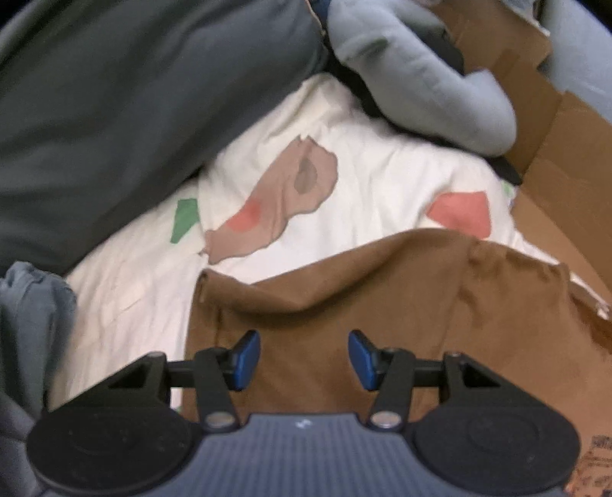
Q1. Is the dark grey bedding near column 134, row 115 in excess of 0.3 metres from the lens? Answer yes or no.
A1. no

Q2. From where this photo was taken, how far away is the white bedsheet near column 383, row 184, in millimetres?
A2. roughly 226 millimetres

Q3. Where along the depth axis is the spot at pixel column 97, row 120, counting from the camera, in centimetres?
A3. roughly 16.2 centimetres

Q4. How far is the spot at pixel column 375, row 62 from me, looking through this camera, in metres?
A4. roughly 0.205 metres

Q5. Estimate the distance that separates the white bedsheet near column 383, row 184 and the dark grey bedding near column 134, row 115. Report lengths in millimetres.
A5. roughly 222 millimetres

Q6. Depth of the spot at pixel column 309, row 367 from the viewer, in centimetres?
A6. roughly 17.0 centimetres

